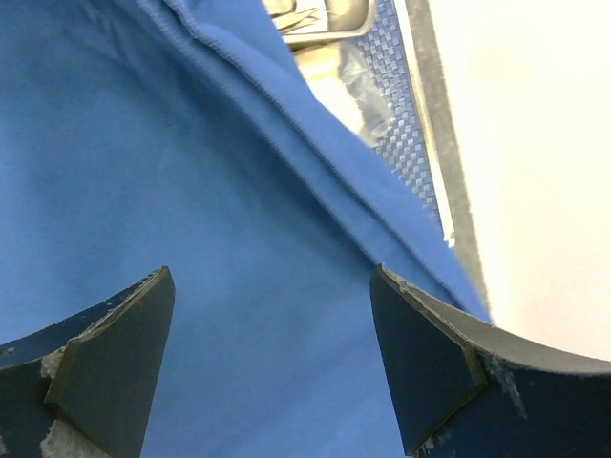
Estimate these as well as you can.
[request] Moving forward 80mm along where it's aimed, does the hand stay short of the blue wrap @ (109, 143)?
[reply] no
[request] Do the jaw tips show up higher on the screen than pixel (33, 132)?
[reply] no
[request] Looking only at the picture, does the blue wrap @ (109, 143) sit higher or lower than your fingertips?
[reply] higher
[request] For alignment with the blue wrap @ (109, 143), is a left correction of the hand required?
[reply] yes
